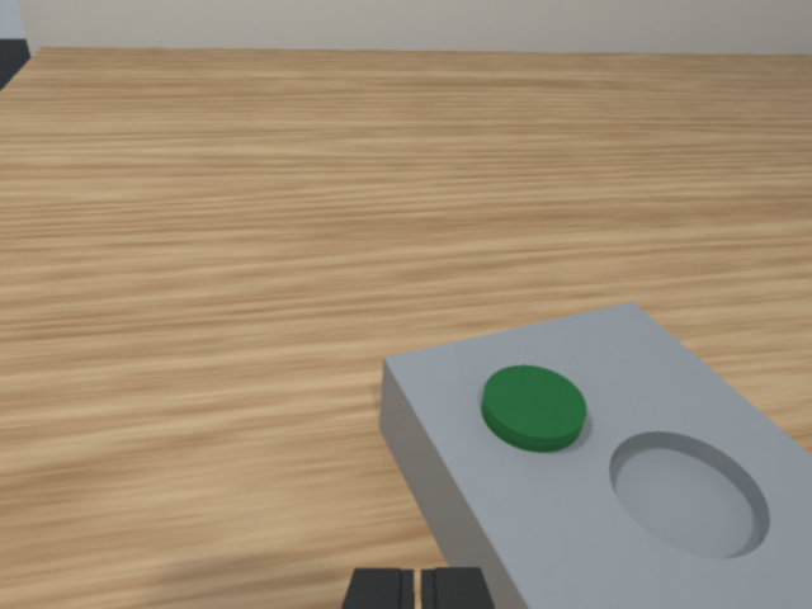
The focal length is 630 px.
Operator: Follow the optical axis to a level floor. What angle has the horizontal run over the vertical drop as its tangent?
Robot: approximately 54 degrees
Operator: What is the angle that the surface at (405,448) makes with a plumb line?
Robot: approximately 0 degrees
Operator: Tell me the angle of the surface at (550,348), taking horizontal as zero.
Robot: approximately 0 degrees
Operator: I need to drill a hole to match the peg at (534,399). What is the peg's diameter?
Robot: approximately 0.033 meters
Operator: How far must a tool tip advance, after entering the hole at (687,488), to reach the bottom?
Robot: approximately 0.008 meters
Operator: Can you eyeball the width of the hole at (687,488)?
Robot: approximately 0.045 meters
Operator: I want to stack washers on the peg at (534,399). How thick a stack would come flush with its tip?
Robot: approximately 0.006 meters
